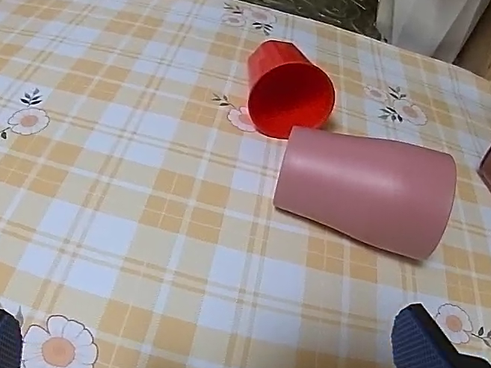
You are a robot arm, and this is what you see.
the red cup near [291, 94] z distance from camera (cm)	35.1
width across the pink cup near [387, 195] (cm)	6.2
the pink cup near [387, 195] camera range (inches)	9.9
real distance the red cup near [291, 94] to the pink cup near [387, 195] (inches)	5.1
